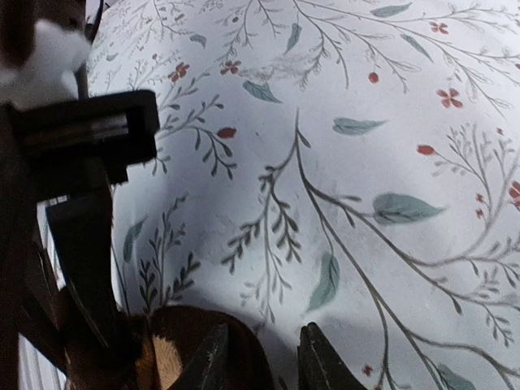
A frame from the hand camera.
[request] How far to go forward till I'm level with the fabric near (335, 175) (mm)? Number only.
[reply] 47
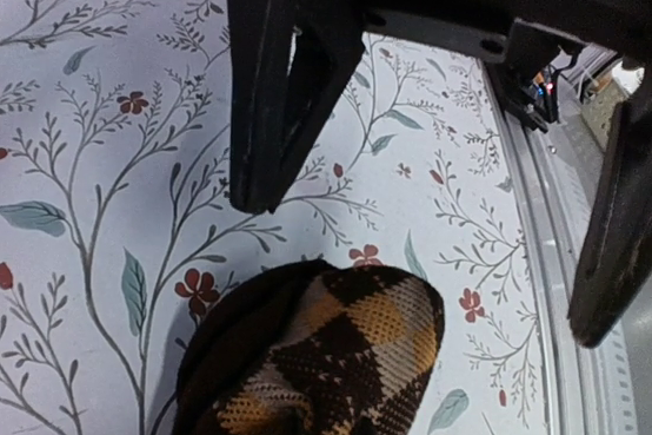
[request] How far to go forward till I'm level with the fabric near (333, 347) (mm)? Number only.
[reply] 11
